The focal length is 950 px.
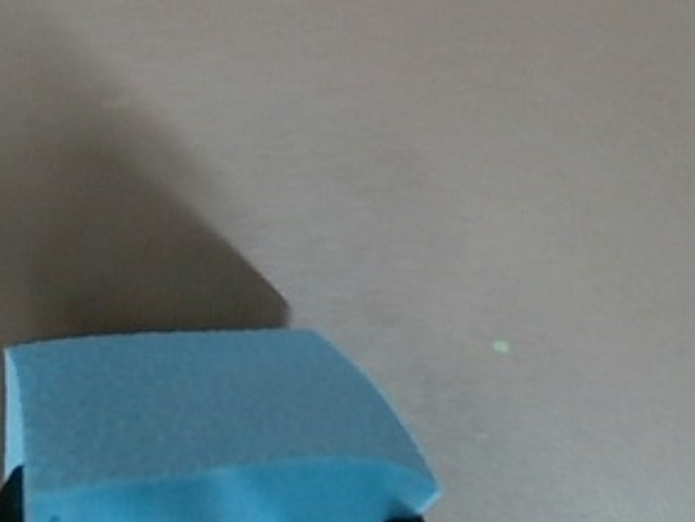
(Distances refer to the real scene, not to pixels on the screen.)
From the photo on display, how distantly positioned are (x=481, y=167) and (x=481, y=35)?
2.7 cm

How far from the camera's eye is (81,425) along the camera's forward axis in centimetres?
13.5

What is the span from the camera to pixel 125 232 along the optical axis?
0.173 m

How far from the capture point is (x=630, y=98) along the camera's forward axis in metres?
0.209

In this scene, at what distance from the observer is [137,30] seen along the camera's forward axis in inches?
6.41

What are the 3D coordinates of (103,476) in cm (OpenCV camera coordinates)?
(-3.2, 2.8, 12.2)

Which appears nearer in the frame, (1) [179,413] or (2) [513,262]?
(1) [179,413]

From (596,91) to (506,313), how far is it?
5.2 centimetres

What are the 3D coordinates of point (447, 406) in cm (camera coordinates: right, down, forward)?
(2.2, 3.2, 21.5)

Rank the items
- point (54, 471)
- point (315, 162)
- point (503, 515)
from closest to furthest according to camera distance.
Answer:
1. point (54, 471)
2. point (315, 162)
3. point (503, 515)

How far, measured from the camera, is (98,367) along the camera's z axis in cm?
15.5

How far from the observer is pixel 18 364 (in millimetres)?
153

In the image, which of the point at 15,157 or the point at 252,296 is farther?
the point at 252,296

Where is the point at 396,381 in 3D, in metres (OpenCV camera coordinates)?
(0.010, 0.026, 0.207)

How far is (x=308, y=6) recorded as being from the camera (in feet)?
0.571

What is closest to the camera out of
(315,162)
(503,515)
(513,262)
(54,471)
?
(54,471)

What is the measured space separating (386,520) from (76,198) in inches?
3.07

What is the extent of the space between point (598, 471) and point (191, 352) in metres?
0.120

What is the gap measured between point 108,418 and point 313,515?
33mm

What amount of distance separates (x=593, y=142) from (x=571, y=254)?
0.025 m

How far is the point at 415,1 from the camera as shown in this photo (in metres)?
0.182

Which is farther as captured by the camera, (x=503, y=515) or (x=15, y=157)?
(x=503, y=515)

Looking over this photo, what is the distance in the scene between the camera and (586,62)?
0.202 metres
